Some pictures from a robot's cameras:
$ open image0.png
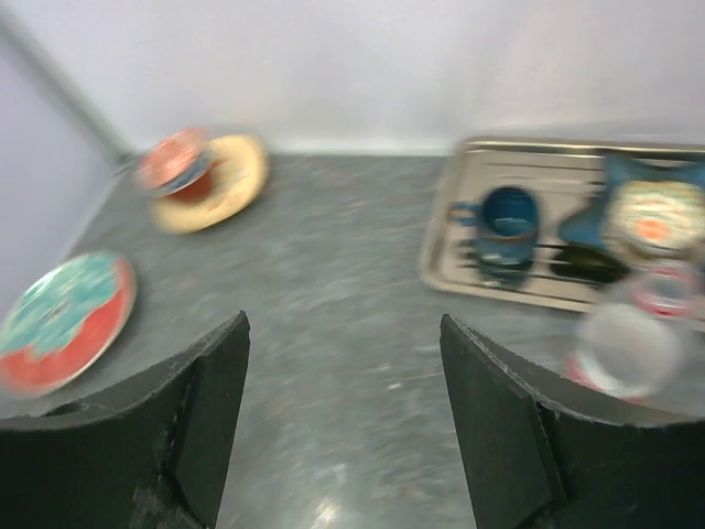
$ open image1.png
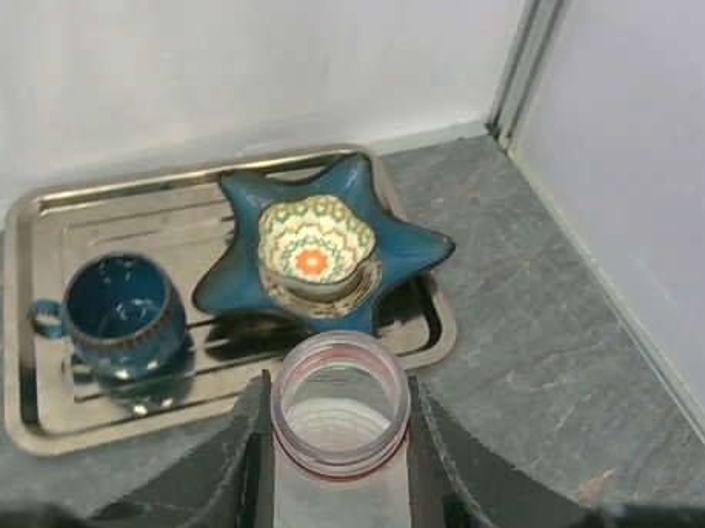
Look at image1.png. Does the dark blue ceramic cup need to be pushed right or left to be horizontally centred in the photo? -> right
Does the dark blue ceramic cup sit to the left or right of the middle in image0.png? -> right
